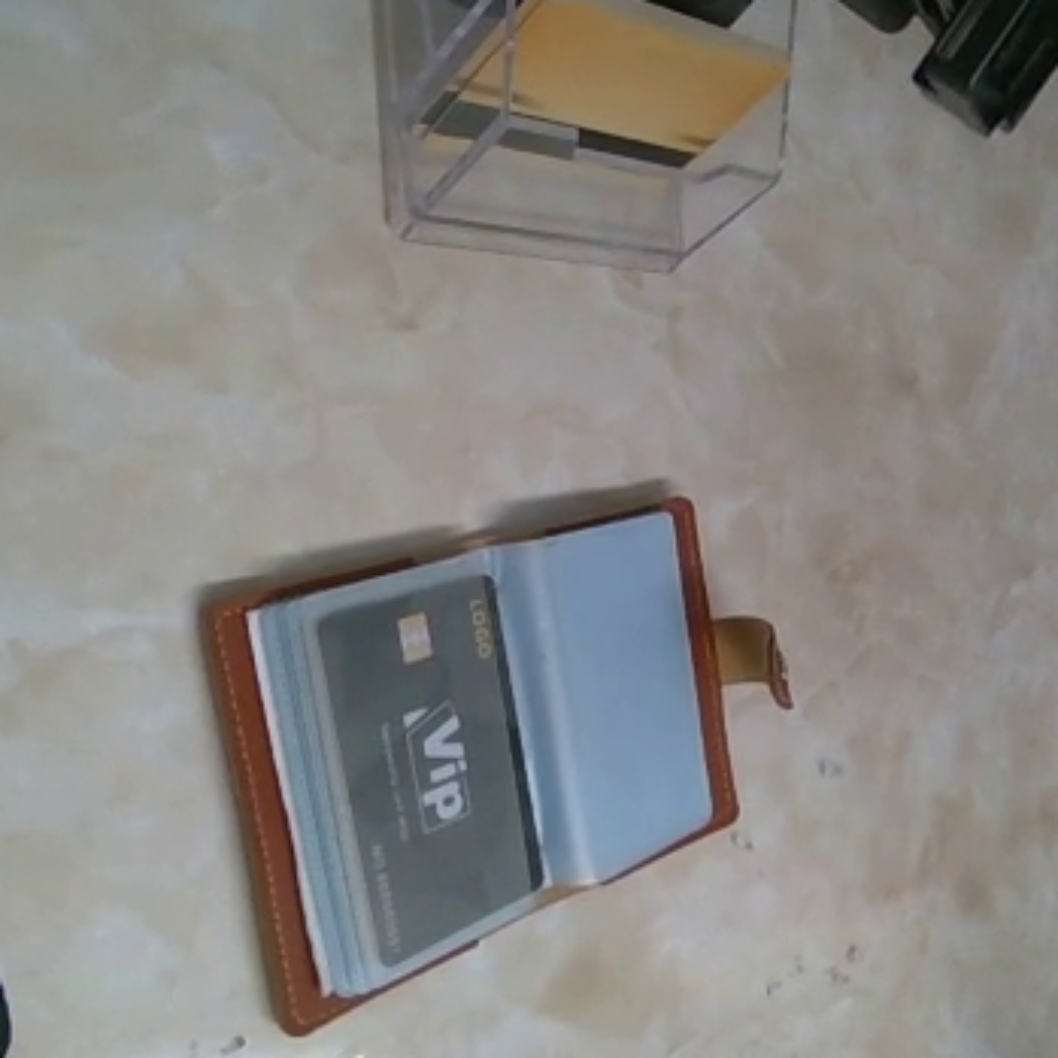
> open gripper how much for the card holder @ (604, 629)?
97 mm
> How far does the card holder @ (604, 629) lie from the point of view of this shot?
335 mm
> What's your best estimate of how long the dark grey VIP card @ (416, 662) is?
84 mm
